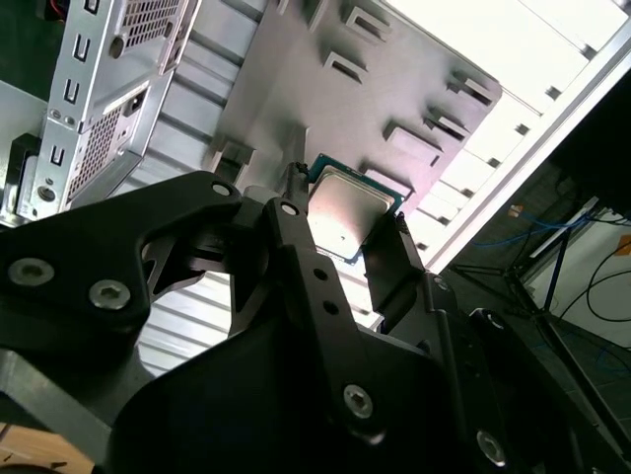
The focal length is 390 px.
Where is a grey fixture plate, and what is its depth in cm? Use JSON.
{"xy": [340, 76], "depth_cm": 34.1}
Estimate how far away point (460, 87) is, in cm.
34.7
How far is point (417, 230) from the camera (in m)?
0.442
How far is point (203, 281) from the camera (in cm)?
47.8
